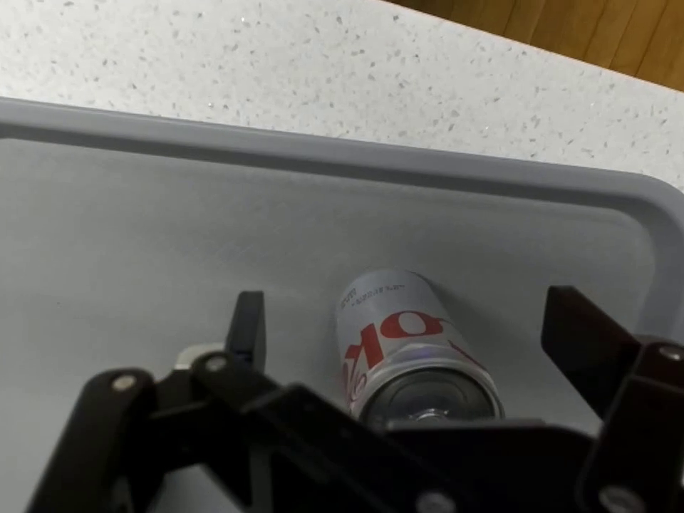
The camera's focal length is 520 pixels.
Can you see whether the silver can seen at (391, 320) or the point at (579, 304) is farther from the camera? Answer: The silver can seen at (391, 320)
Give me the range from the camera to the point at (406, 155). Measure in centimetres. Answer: 24.9 cm
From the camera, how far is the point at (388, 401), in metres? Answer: 0.186 m
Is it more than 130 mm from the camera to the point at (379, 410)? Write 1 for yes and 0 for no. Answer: 1
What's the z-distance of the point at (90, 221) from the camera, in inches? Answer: 10.3 in
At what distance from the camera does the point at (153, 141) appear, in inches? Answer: 9.4 in
